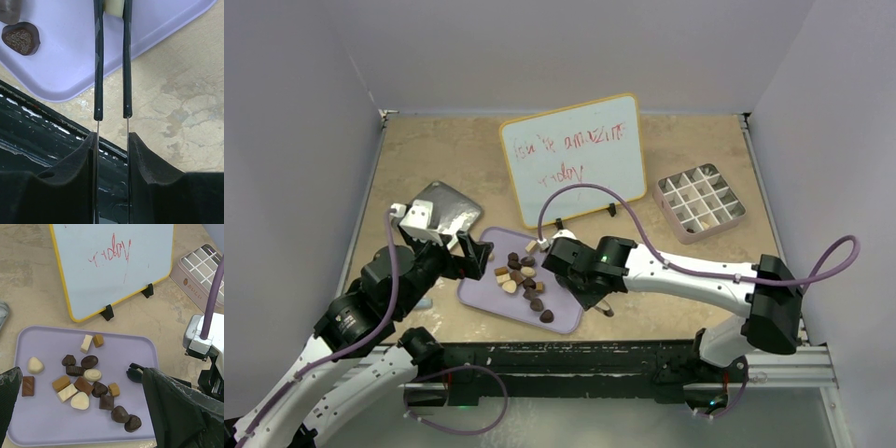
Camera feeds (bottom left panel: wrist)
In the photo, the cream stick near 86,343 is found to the left of the gripper.
